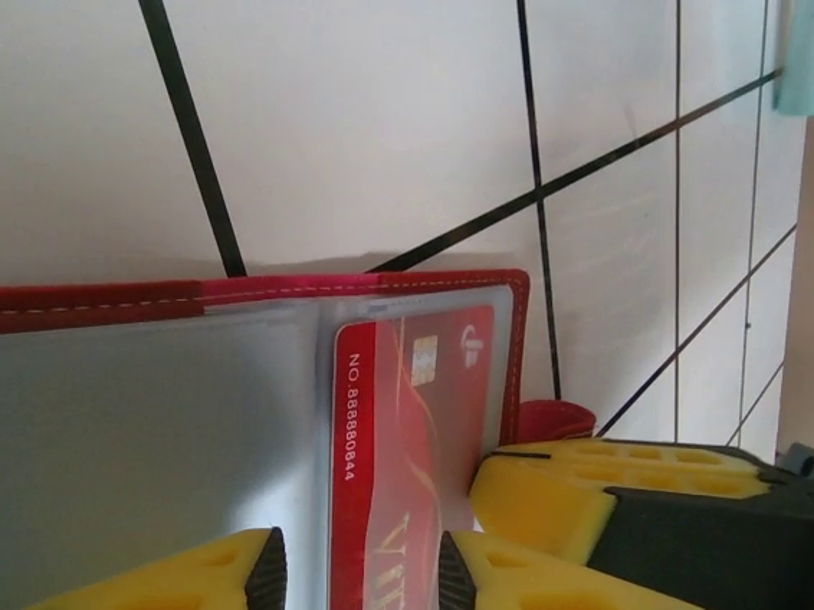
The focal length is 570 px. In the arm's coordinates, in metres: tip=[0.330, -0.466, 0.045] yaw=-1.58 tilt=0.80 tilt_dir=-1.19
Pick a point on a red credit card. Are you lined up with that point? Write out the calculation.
Red credit card: pixel (412, 373)
Spot straight below the gripper: (284, 511)
Gap right in the picture: about 0.033 m
Gap up in the picture: about 0.022 m
Picture right, in the arm's axes = (cos(yaw), sin(yaw)) = (cos(-1.58), sin(-1.58)) = (-0.009, -1.000)
Picture up, in the arm's axes = (-sin(yaw), cos(yaw)) = (1.000, -0.009)
Move = gap right * picture right + gap up * picture up = 0.033 * (-0.009, -1.000) + 0.022 * (1.000, -0.009) = (0.022, -0.033) m
Goal = tip + move = (0.330, -0.466) + (0.022, -0.033) = (0.352, -0.499) m
Distance to move = sqrt(0.022^2 + (-0.033)^2) = 0.040 m
Lined up (within 0.02 m)? 0.040 >= 0.02, so no
